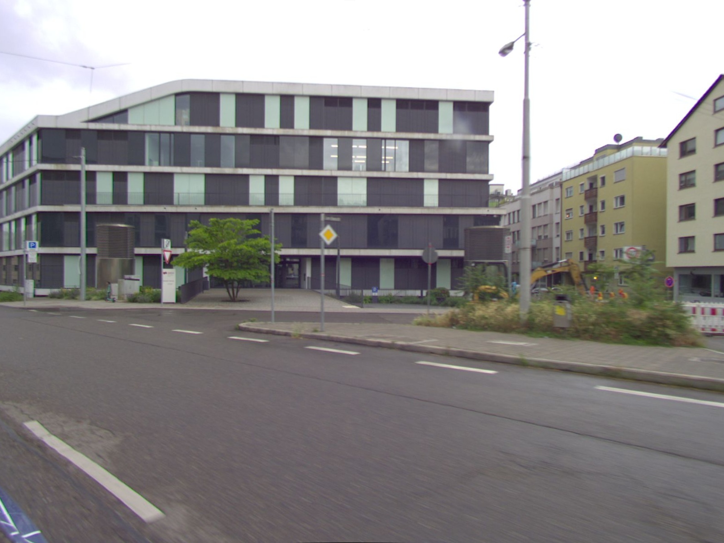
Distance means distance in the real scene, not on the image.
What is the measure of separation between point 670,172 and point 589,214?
1236cm

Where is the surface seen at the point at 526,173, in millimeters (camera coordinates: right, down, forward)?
(4832, -2802, 13375)

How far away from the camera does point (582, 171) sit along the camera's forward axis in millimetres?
55750

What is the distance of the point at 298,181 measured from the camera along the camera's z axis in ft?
137

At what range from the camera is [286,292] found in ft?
136

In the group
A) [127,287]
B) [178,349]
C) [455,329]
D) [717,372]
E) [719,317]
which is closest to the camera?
[717,372]

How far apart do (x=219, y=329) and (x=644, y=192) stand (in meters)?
47.0

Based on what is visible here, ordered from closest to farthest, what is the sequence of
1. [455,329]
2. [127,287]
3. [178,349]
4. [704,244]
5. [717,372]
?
[717,372]
[178,349]
[455,329]
[127,287]
[704,244]

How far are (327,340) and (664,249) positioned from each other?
4820 cm

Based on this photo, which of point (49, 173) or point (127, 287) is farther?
point (49, 173)

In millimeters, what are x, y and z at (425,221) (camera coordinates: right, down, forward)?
(5595, -4318, 40098)

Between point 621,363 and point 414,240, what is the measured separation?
3228 centimetres

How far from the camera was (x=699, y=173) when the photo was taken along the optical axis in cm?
3838

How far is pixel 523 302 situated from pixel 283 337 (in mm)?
7892

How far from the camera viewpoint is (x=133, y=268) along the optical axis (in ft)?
112

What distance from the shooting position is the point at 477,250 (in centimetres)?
3330

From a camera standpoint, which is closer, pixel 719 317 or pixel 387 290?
pixel 719 317

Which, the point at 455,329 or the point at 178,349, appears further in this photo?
the point at 455,329

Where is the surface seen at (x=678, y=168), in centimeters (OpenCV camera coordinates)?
(2807, -887, 4059)

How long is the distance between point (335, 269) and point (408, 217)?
8.21m

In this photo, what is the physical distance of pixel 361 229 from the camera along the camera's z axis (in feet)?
131

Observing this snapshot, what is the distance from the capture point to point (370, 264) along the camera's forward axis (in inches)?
1662

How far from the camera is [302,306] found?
2985 cm
